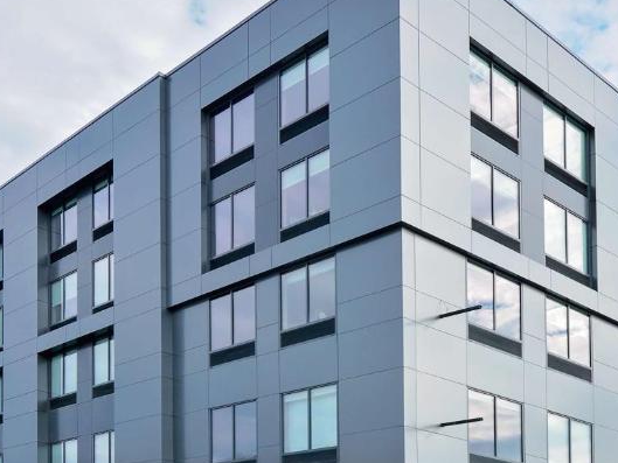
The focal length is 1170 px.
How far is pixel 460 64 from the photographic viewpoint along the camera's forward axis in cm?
3231

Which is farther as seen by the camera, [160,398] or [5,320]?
[5,320]

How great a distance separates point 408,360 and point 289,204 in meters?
6.82

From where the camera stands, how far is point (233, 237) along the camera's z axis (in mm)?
35732

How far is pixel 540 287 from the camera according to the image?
112 feet

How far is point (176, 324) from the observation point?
37800 millimetres

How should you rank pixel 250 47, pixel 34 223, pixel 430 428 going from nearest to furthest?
pixel 430 428 < pixel 250 47 < pixel 34 223

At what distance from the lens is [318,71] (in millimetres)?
33235

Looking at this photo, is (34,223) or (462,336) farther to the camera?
(34,223)

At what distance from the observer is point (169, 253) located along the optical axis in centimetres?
3811

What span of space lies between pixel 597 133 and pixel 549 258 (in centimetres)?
563

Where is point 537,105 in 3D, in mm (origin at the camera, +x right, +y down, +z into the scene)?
(7056, -3899, 35858)

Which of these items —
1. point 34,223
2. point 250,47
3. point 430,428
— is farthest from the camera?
point 34,223

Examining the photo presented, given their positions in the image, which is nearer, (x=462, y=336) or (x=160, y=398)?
(x=462, y=336)

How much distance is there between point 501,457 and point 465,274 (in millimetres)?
5177

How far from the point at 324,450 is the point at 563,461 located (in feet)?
26.6

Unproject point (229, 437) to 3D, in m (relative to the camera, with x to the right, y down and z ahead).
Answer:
(-2.33, 6.08, 34.55)

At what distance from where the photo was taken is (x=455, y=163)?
31.5 m

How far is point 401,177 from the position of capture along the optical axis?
29.5 metres

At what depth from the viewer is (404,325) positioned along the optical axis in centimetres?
2902

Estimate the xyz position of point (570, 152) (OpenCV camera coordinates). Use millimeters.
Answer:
(8395, -2561, 37218)

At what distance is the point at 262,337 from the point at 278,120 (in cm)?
634

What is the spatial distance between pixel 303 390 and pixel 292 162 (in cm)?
652
